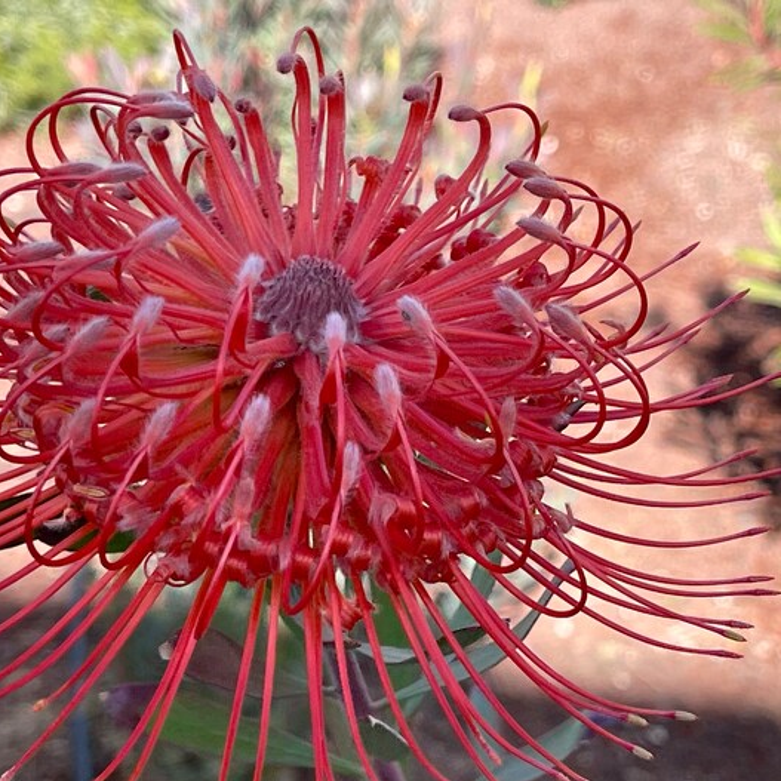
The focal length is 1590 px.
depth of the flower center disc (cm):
22.4
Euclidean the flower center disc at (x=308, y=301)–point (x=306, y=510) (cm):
3.1
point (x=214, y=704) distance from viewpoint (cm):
22.4
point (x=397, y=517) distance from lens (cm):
20.8
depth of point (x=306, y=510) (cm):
21.2
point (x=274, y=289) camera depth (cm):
22.7
